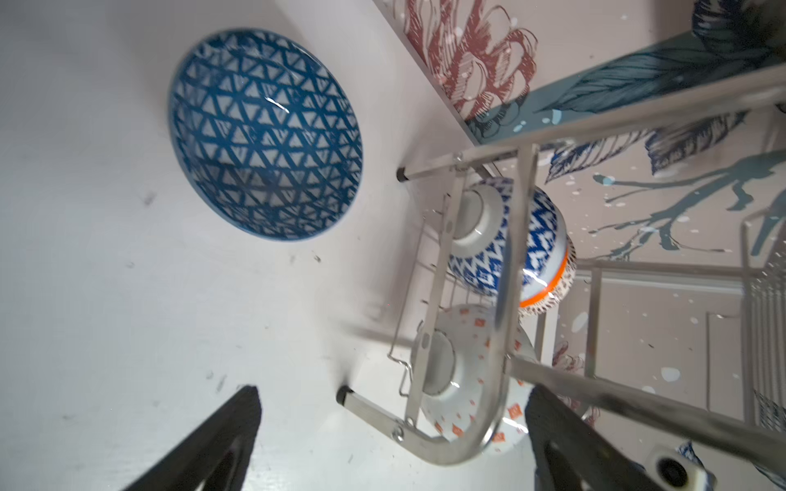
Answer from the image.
If this photo were rotated a quarter turn clockwise, which part would the blue-and-white bowl at 263,123 end up in, bottom or top?
top
Where would you grab the blue-and-white bowl at 263,123, its left or right side, to pull it out toward the nearest side edge of the image?
left
